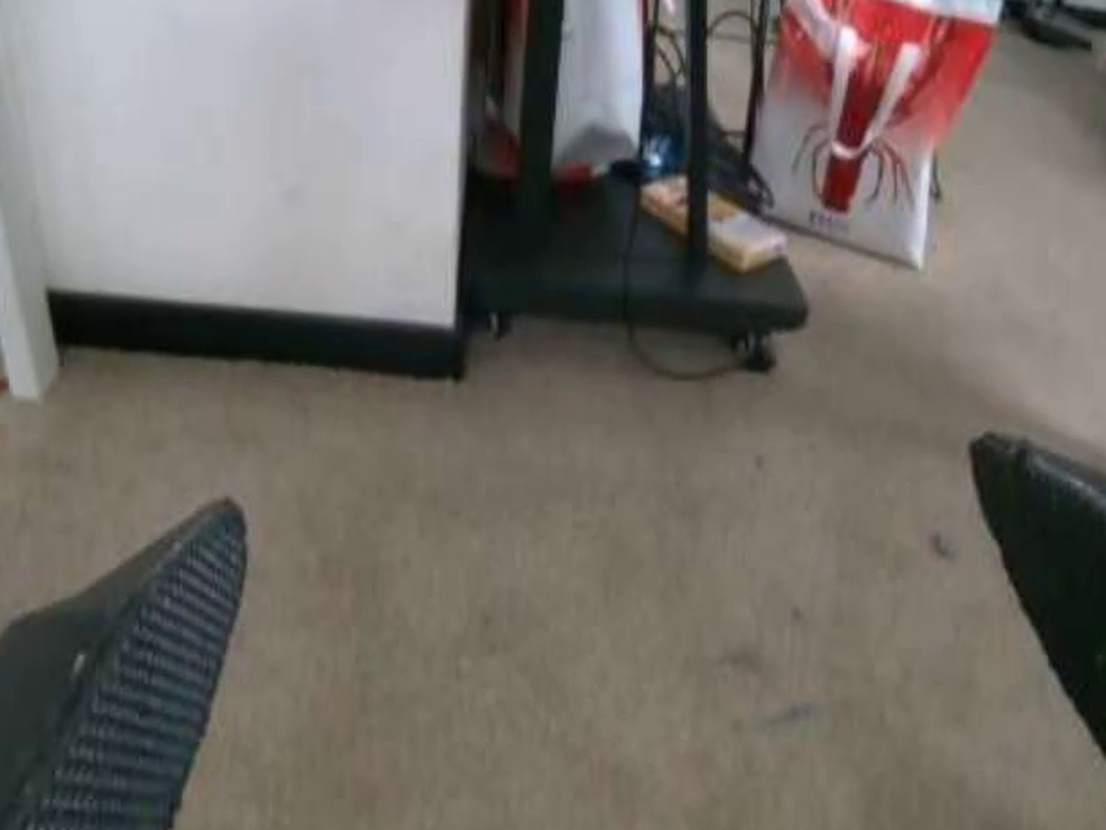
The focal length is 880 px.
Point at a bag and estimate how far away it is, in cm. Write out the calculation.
Location: (881, 51)
Opposite edges: (771, 77), (948, 130)
Span in pixels = √((948 − 771)² + (130 − 77)²) = 185 px
Real span ≈ 25.3 cm
Distance = focal length × real span ÷ span in pixels = 880 × 25.3 ÷ 185 = 120.3 cm
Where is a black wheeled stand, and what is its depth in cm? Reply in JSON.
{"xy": [562, 253], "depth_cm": 104.7}
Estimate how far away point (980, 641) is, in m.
0.779
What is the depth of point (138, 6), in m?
0.803
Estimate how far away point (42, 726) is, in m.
0.075
